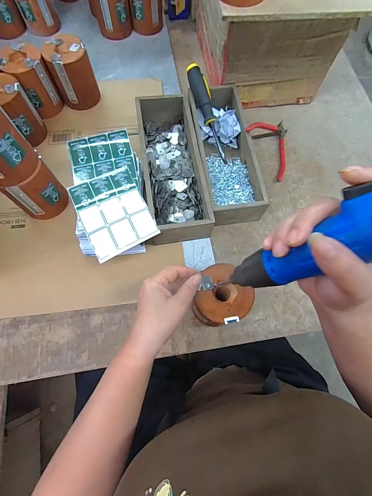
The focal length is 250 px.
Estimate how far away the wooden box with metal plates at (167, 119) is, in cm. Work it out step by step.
Endpoints: (168, 95), (184, 241)
Physical span ≈ 27.2 cm
Apparent span = √((184 - 168)² + (241 - 95)²) = 147 px
Depth = focal length · physical span / apparent span = 250 · 27.2 / 147 = 46.3 cm
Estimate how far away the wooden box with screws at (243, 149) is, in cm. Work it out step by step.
Endpoints: (213, 87), (244, 222)
Physical span ≈ 26.6 cm
Apparent span = √((244 - 213)² + (222 - 87)²) = 139 px
Depth = focal length · physical span / apparent span = 250 · 26.6 / 139 = 47.8 cm
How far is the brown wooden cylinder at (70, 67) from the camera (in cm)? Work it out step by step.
Endpoints: (56, 35), (90, 108)
Physical span ≈ 16.7 cm
Apparent span = √((90 - 56)² + (108 - 35)²) = 81 px
Depth = focal length · physical span / apparent span = 250 · 16.7 / 81 = 51.5 cm
